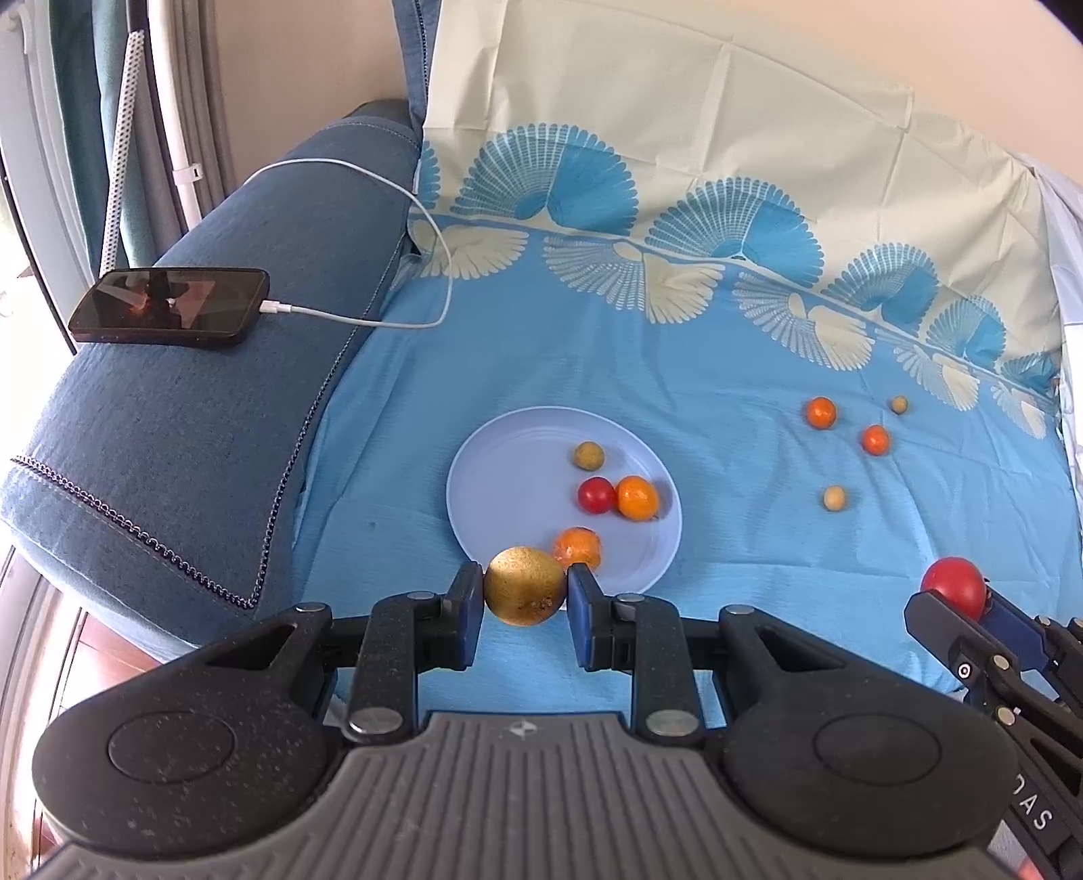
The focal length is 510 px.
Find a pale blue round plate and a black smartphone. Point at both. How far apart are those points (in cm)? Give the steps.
Pale blue round plate: pixel (501, 474), depth ≈ 43.5 cm
Black smartphone: pixel (169, 317), depth ≈ 27.8 cm
Gap in the image plane ≈ 25.5 cm
Depth gap = 43.5 - 27.8 = 15.7 cm
Straight-line distance = sqrt(gap in the image plane^2 + depth gap^2) = sqrt(25.5^2 + 15.7^2) = 29.9 cm
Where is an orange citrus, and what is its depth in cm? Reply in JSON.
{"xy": [636, 498], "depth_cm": 41.6}
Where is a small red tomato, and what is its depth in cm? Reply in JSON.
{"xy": [595, 495], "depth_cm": 41.8}
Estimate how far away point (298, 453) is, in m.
0.390
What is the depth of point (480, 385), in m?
0.506
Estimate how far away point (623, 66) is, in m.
0.521
